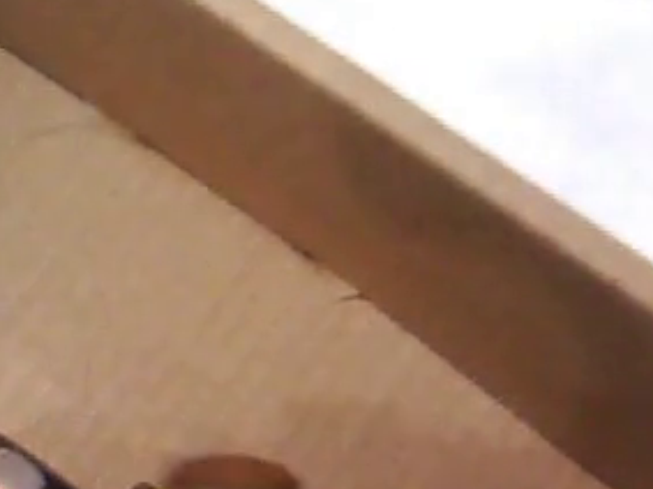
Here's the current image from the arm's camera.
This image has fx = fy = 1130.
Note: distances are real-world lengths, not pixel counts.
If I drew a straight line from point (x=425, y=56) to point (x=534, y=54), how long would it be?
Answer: 17 millimeters
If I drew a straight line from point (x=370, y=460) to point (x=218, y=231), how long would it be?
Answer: 42 millimeters
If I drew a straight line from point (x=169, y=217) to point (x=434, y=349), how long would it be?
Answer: 46 millimeters
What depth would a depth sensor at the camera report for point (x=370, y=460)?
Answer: 165 millimeters
